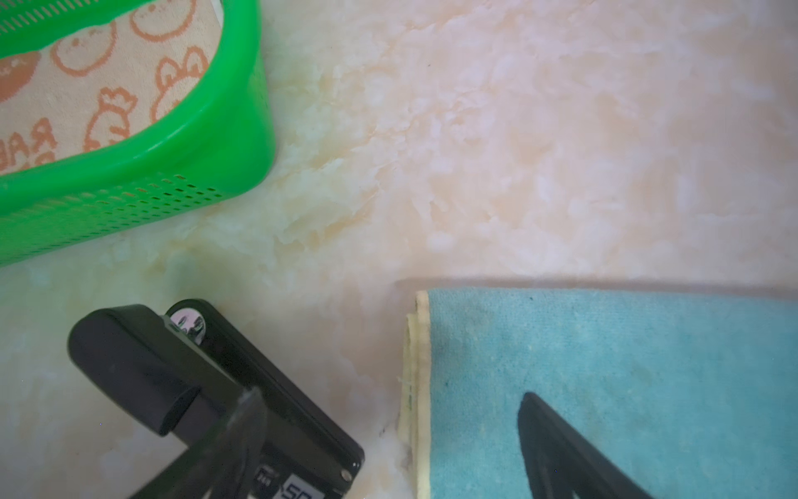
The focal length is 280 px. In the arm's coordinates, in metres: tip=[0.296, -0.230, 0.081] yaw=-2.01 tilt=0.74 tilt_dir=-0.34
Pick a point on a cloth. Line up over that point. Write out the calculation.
Cloth: pixel (87, 90)
Where the gripper would land: (398, 375)
Gap right in the picture ≈ -0.208 m
Gap up in the picture ≈ 0.174 m
Picture right, in the arm's axes = (cos(yaw), sin(yaw)) = (cos(-2.01), sin(-2.01)) = (-0.425, -0.905)
Picture up, in the arm's axes = (-sin(yaw), cos(yaw)) = (0.905, -0.425)
Move = gap right × picture right + gap up × picture up = -0.208 × (-0.425, -0.905) + 0.174 × (0.905, -0.425) = (0.246, 0.114) m
Goal = tip + move = (0.296, -0.230) + (0.246, 0.114) = (0.542, -0.116) m
Distance to move = √(0.246² + 0.114²) = 0.271 m
Already lined up (within 0.02 m)? 0.271 ≥ 0.02, so no
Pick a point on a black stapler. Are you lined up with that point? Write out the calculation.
Black stapler: pixel (176, 366)
Where the gripper would land: (398, 375)
Gap right in the picture ≈ -0.100 m
Gap up in the picture ≈ 0.010 m
Picture right, in the arm's axes = (cos(yaw), sin(yaw)) = (cos(-2.01), sin(-2.01)) = (-0.425, -0.905)
Picture up, in the arm's axes = (-sin(yaw), cos(yaw)) = (0.905, -0.425)
Move = gap right × picture right + gap up × picture up = -0.100 × (-0.425, -0.905) + 0.010 × (0.905, -0.425) = (0.052, 0.086) m
Goal = tip + move = (0.296, -0.230) + (0.052, 0.086) = (0.348, -0.144) m
Distance to move = √(0.052² + 0.086²) = 0.100 m
Lined up (within 0.02 m)? 0.100 ≥ 0.02, so no
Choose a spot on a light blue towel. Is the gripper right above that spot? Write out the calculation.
Light blue towel: pixel (669, 375)
Where the gripper would land: (398, 375)
Gap right in the picture ≈ 0.141 m
Gap up in the picture ≈ 0.003 m
Picture right, in the arm's axes = (cos(yaw), sin(yaw)) = (cos(-2.01), sin(-2.01)) = (-0.425, -0.905)
Picture up, in the arm's axes = (-sin(yaw), cos(yaw)) = (0.905, -0.425)
Move = gap right × picture right + gap up × picture up = 0.141 × (-0.425, -0.905) + 0.003 × (0.905, -0.425) = (-0.057, -0.129) m
Goal = tip + move = (0.296, -0.230) + (-0.057, -0.129) = (0.239, -0.359) m
Distance to move = √((-0.057)² + (-0.129)²) = 0.141 m
Lined up (within 0.02 m)? 0.141 ≥ 0.02, so no
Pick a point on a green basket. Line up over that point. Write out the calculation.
Green basket: pixel (109, 179)
Where the gripper would land: (398, 375)
Gap right in the picture ≈ -0.105 m
Gap up in the picture ≈ 0.078 m
Picture right, in the arm's axes = (cos(yaw), sin(yaw)) = (cos(-2.01), sin(-2.01)) = (-0.425, -0.905)
Picture up, in the arm's axes = (-sin(yaw), cos(yaw)) = (0.905, -0.425)
Move = gap right × picture right + gap up × picture up = -0.105 × (-0.425, -0.905) + 0.078 × (0.905, -0.425) = (0.115, 0.062) m
Goal = tip + move = (0.296, -0.230) + (0.115, 0.062) = (0.411, -0.168) m
Distance to move = √(0.115² + 0.062²) = 0.131 m
Already lined up (within 0.02 m)? 0.131 ≥ 0.02, so no
